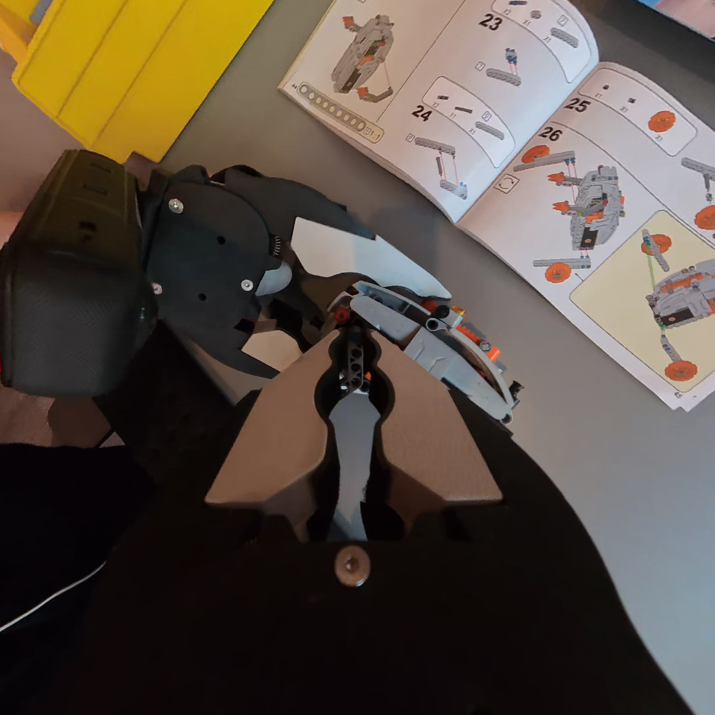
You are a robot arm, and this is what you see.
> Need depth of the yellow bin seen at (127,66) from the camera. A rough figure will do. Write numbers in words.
twenty centimetres
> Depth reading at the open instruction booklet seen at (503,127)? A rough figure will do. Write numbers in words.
nineteen centimetres
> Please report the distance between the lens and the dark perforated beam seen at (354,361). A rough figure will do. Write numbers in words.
fourteen centimetres
